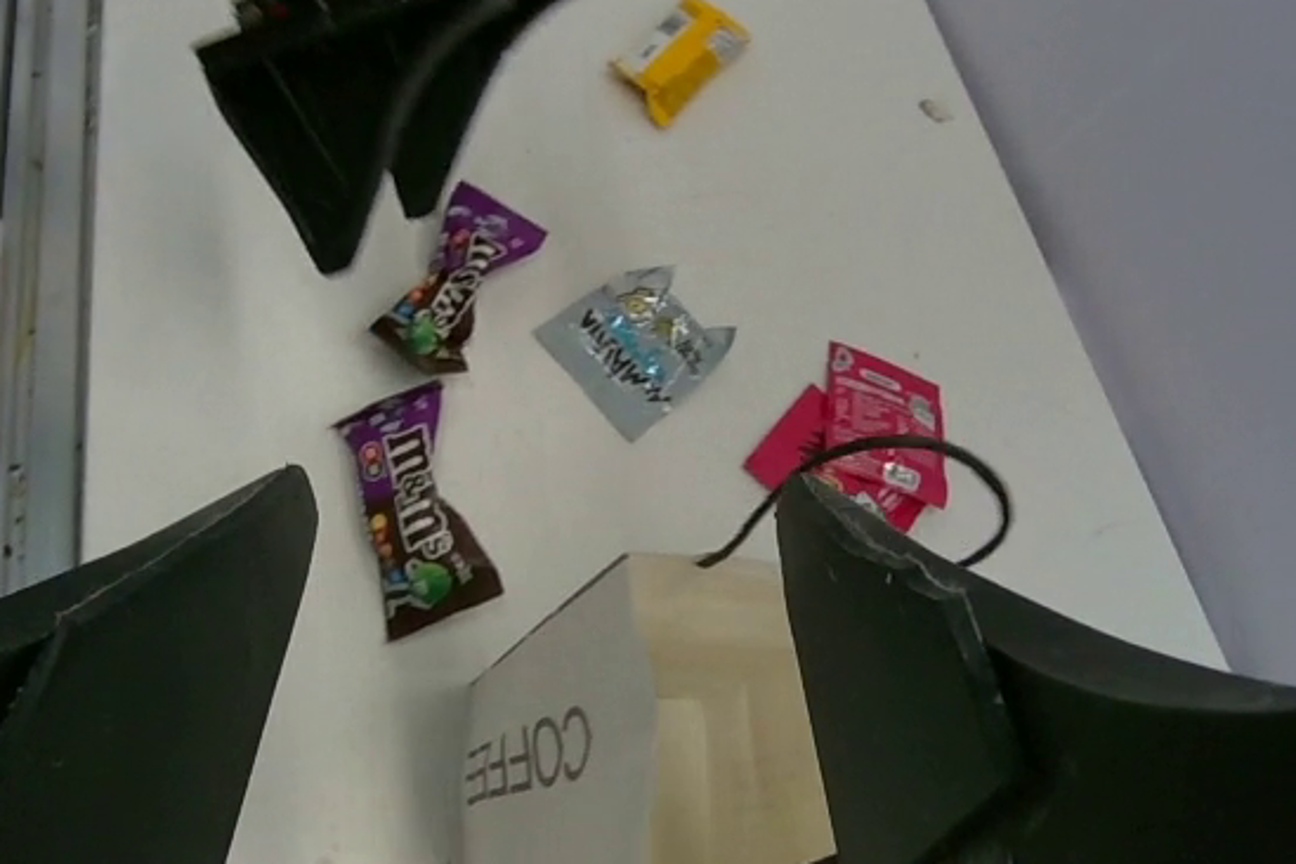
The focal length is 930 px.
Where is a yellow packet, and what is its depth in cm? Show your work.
Position in the image: (695, 38)
Opposite edges: (654, 30), (706, 82)
Span in the image = sqrt((706 - 654)**2 + (82 - 30)**2) = 74 px
True span ~ 5.6 cm
Distance from the camera = focal length * true span / span in the image = 930 * 5.6 / 74 = 70.4 cm
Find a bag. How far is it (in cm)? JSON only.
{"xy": [638, 756], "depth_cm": 25.6}
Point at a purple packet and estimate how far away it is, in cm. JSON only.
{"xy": [428, 326], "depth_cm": 51.7}
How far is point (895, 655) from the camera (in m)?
0.097
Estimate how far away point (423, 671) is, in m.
0.458
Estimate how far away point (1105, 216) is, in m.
0.718
